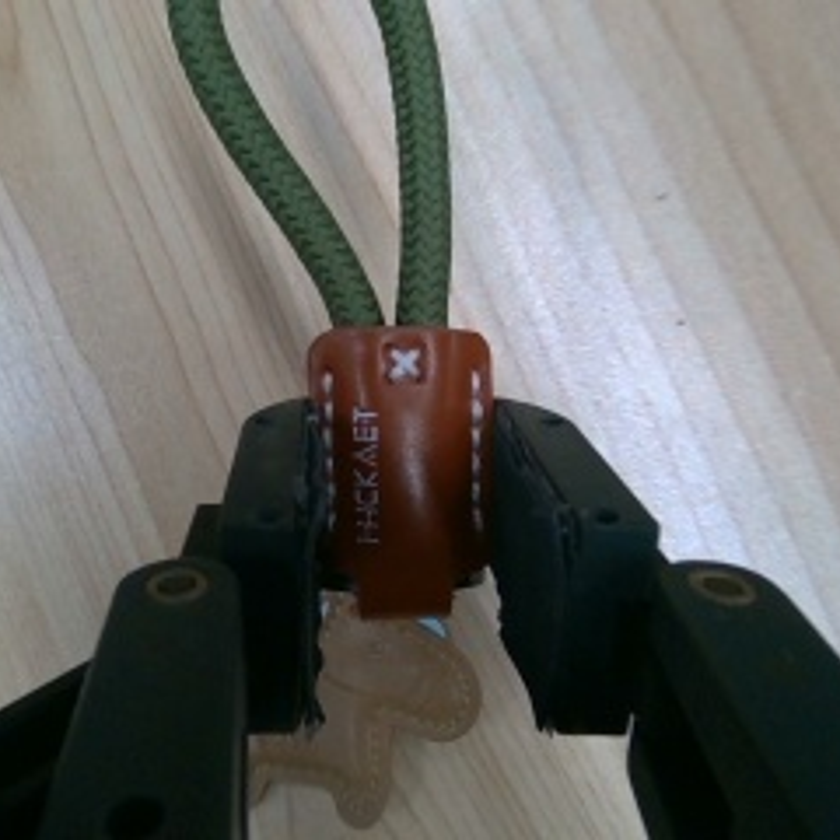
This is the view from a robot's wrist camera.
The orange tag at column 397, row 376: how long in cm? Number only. 3.2
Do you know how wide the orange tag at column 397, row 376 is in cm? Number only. 1.9
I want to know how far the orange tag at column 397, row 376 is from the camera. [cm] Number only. 8.2
